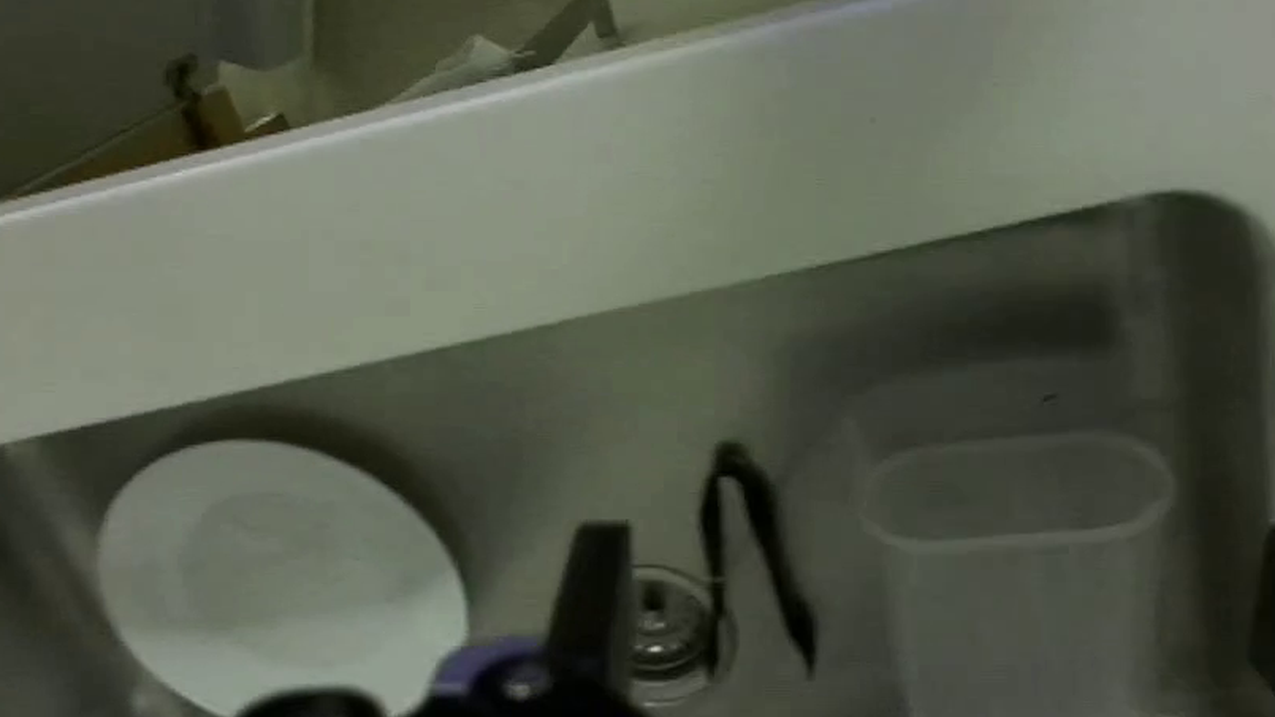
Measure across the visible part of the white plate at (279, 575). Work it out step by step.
Physical size ≈ 23.6 cm
Opposite edges: (100, 585), (453, 566)
Size in the image = sqrt((453 - 100)^2 + (585 - 566)^2) = 354 px
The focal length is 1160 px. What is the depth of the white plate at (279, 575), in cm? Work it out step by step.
Distance from the camera = focal length * physical size / size in the image = 1160 * 23.6 / 354 = 77.3 cm
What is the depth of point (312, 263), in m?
0.510
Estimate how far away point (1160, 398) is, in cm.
63.0
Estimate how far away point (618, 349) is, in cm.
67.0
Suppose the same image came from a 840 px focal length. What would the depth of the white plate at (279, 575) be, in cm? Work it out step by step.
Distance from the camera = focal length * physical size / size in the image = 840 * 23.6 / 354 = 56.0 cm
